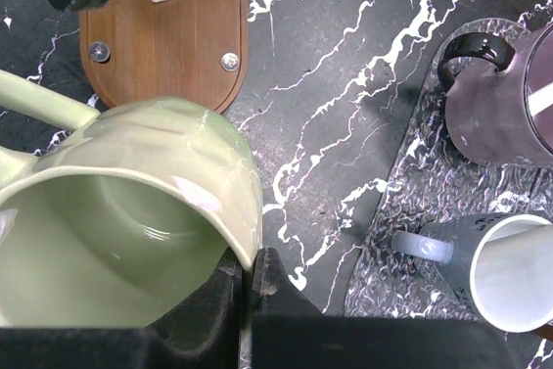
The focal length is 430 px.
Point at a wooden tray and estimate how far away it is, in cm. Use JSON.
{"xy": [167, 38], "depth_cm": 25.9}
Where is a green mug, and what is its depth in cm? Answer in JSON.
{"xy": [113, 217], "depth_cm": 18.2}
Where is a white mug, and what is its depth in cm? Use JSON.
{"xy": [510, 288], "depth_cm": 25.0}
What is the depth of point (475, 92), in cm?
27.9
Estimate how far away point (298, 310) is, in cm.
8.7
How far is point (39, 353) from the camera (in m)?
0.03
